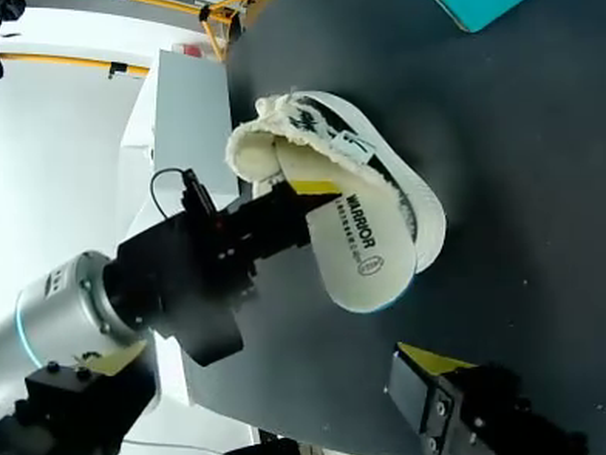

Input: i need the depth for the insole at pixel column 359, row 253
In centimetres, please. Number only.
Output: 21.6
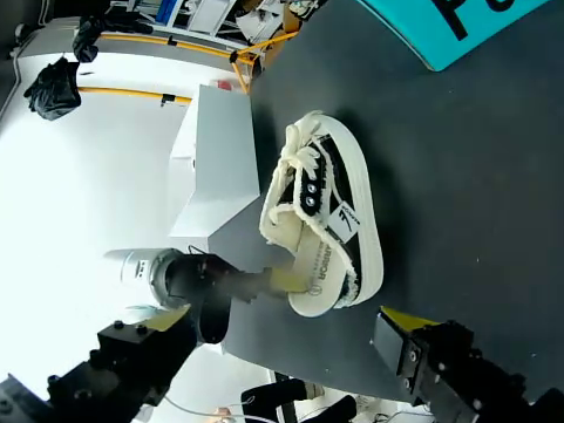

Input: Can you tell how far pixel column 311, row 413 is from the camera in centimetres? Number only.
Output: 133.5
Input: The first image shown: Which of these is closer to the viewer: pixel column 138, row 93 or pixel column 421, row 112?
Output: pixel column 421, row 112
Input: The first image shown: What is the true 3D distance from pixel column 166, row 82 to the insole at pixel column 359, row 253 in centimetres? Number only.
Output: 45.5
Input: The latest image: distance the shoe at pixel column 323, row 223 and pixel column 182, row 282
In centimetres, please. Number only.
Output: 19.0
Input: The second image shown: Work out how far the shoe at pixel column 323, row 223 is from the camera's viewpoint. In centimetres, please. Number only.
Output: 24.1
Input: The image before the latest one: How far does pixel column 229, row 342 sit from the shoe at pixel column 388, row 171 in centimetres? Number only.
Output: 16.7
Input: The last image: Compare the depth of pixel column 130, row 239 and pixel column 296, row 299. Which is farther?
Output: pixel column 130, row 239
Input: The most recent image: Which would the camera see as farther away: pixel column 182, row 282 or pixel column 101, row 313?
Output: pixel column 101, row 313
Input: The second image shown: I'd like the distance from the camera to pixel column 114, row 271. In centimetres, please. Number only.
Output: 33.4
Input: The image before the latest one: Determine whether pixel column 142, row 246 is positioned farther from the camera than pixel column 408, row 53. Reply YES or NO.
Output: NO
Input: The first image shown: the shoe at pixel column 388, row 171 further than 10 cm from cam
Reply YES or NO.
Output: YES
